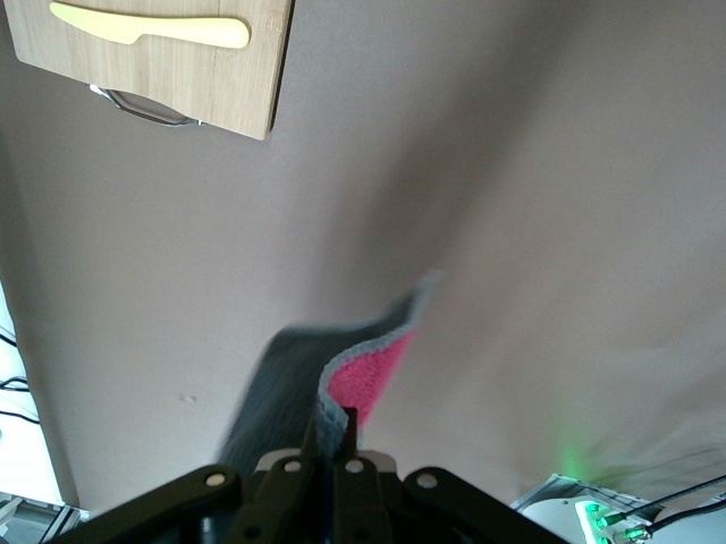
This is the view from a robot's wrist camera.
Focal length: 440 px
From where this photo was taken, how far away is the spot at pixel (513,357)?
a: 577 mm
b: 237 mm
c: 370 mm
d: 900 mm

a

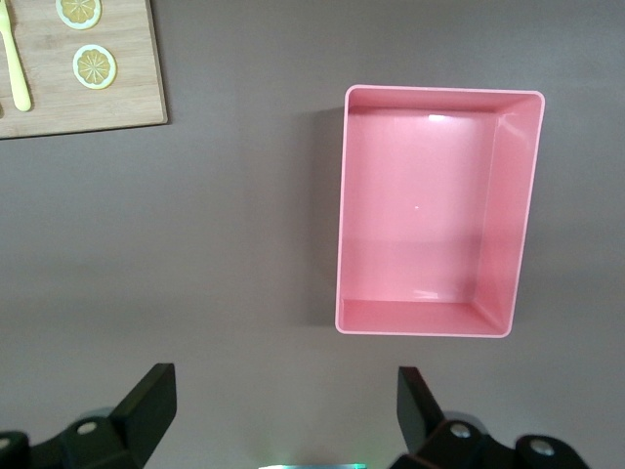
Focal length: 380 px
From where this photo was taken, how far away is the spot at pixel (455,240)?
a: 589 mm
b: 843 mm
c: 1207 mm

a

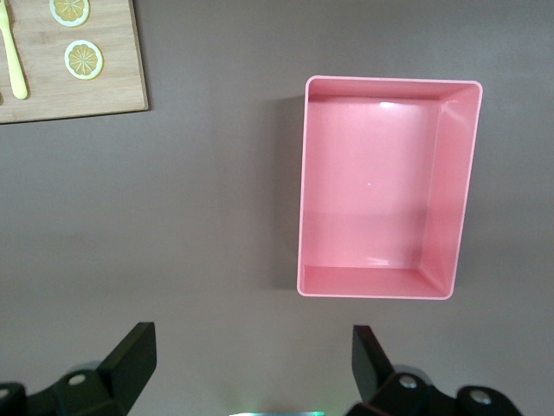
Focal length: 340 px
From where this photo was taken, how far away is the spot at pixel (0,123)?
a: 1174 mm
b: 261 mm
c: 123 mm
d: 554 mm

d

